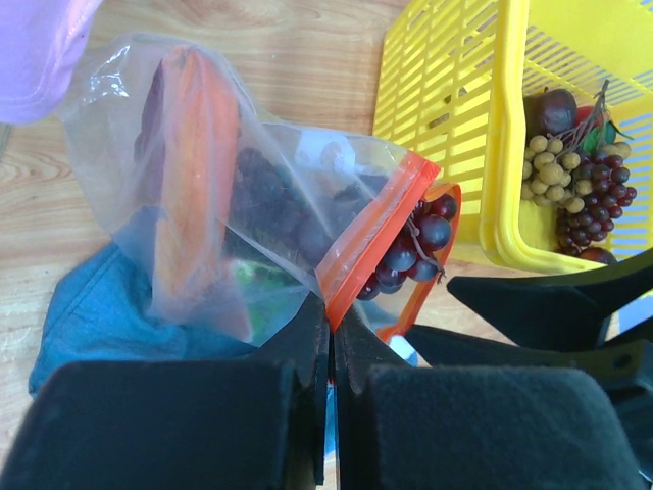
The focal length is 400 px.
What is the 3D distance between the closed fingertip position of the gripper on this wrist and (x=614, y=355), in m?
0.116

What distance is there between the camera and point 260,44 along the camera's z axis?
1.375 ft

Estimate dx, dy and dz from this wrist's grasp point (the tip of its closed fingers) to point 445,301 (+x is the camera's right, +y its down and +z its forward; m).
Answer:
(0.147, 0.050, 0.367)

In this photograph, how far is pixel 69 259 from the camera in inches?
13.24

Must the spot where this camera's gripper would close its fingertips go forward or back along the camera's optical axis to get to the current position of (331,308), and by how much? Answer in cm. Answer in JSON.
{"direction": "back", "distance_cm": 3.2}

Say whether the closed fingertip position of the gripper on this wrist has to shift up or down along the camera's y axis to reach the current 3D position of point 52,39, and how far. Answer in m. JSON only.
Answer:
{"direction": "up", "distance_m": 0.106}

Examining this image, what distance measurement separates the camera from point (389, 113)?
0.424m

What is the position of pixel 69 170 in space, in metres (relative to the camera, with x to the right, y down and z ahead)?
(-0.226, -0.067, 0.339)

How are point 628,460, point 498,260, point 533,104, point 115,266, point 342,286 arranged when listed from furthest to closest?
1. point 533,104
2. point 115,266
3. point 498,260
4. point 342,286
5. point 628,460

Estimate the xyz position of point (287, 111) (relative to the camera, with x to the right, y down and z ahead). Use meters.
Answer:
(-0.049, -0.148, 0.430)

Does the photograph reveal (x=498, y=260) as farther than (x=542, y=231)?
No

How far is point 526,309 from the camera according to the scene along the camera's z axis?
24.4cm

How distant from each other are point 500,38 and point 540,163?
1.091ft

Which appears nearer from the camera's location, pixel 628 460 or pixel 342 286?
pixel 628 460

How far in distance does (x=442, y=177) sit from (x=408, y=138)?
0.079 m

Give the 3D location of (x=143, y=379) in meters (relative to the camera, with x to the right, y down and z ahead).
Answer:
(-0.016, 0.011, 0.034)

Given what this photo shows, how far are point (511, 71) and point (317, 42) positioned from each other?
0.902 feet

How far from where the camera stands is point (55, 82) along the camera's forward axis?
175 millimetres

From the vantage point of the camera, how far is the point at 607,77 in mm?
512

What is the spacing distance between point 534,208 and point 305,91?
1.244ft

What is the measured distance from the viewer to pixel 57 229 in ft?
1.093

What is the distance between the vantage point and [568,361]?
17.2 centimetres

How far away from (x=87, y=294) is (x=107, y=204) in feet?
0.259

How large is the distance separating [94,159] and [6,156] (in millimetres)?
62

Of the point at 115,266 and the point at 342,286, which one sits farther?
the point at 115,266

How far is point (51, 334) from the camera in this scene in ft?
1.032

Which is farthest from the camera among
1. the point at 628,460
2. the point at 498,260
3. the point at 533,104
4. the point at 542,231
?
the point at 542,231
